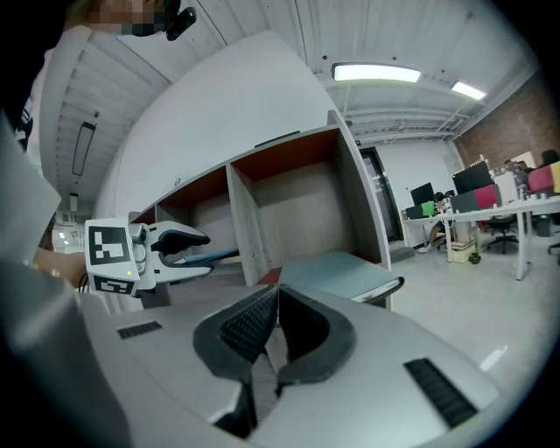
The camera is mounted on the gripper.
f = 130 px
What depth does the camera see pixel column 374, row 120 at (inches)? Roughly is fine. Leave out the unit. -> 71
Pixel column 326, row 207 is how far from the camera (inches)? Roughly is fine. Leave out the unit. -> 13
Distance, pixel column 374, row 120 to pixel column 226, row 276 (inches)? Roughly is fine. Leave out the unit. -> 124
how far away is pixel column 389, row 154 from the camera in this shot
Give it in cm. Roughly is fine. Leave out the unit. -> 249
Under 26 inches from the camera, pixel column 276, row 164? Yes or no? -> yes
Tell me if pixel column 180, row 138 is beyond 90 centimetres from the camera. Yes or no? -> no
